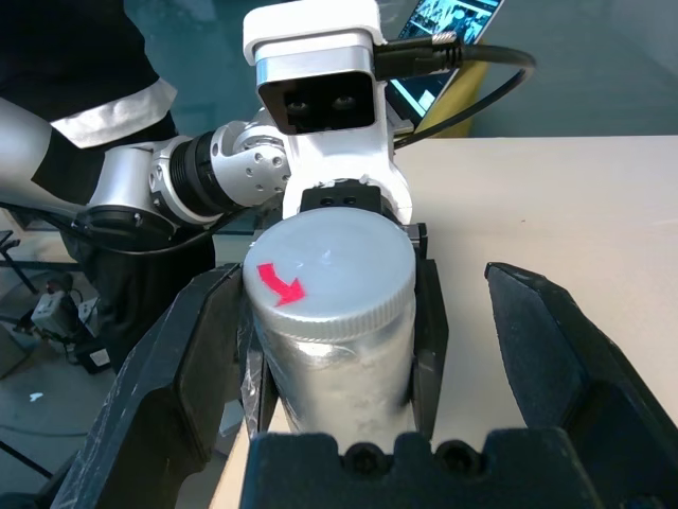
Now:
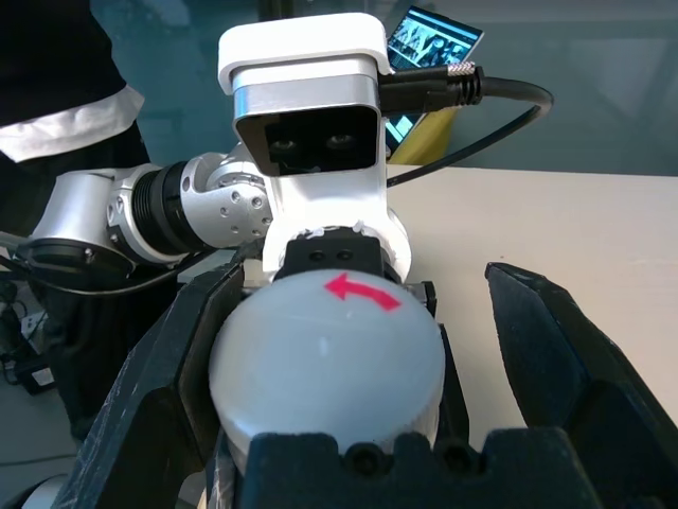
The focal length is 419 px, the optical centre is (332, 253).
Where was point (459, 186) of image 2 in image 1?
[480, 154]
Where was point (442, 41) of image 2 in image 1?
[462, 12]
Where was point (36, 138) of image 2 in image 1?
[80, 131]
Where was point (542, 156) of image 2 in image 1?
[578, 125]
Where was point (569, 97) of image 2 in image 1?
[605, 60]
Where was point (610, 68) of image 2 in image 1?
[651, 25]
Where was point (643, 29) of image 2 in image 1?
out of view
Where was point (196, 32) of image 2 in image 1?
[223, 25]
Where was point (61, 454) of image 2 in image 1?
hidden
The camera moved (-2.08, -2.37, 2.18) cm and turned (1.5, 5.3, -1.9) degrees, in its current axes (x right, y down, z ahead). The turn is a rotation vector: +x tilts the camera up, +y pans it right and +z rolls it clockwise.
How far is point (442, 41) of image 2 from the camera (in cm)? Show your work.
Same point in image 1: (462, 12)
Lens distortion: small
Corrected for the turn = (462, 12) rotated by (-1.5, -5.3, 1.9) degrees = (426, 36)
Parallax in x = 426 - 442 = -16 px
Pixels from centre = 426 - 332 = 94 px
Depth = (focal length * move right - pixels from centre * move ahead) / parallax = (419 * (-2.08) - 94 * 2.18) / (-16) = (-871.52 - 204.92) / (-16) = -1076.44 / (-16) = 67.3 cm
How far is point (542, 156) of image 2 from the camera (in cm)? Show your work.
Same point in image 1: (578, 125)
Lens distortion: small
Corrected for the turn = (578, 125) rotated by (-1.5, -5.3, 1.9) degrees = (531, 150)
Parallax in x = 531 - 542 = -11 px
Pixels from centre = 531 - 332 = 199 px
Depth = (focal length * move right - pixels from centre * move ahead) / parallax = (419 * (-2.08) - 199 * 2.18) / (-11) = (-871.52 - 433.82) / (-11) = -1305.34 / (-11) = 118.7 cm
